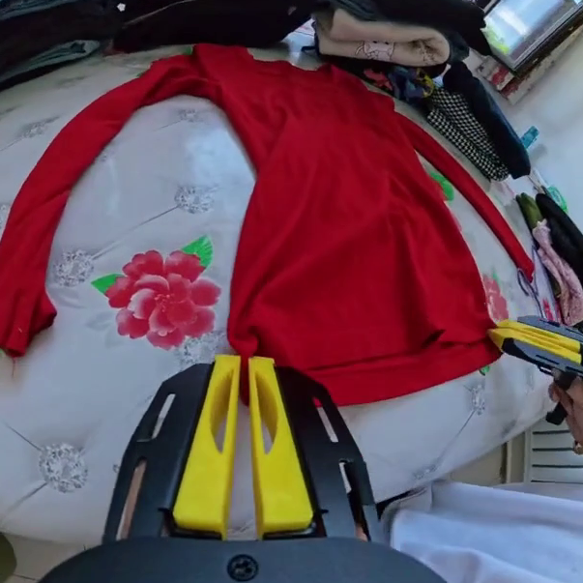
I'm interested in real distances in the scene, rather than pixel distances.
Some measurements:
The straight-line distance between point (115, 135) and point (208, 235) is 18 cm.
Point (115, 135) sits 25 cm from the camera.
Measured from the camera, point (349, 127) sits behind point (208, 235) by 15 cm.
